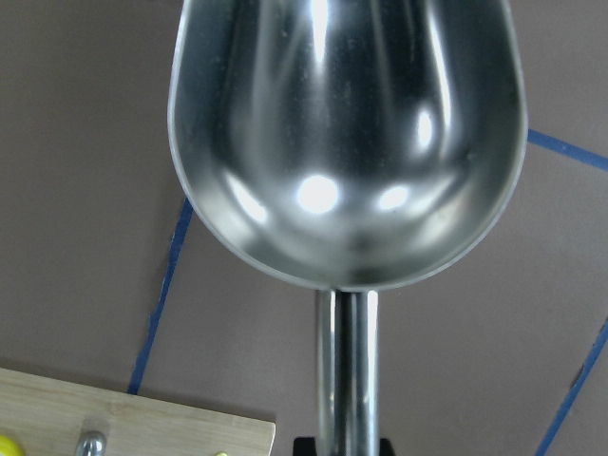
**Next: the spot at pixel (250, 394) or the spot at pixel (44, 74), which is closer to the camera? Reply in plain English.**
The nearer one is the spot at pixel (44, 74).

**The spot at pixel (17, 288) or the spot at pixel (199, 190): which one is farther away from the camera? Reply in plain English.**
The spot at pixel (17, 288) is further.

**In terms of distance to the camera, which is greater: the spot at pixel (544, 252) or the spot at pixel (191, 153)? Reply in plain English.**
The spot at pixel (544, 252) is deeper.

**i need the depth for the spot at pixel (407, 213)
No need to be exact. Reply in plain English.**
That's 14 centimetres.

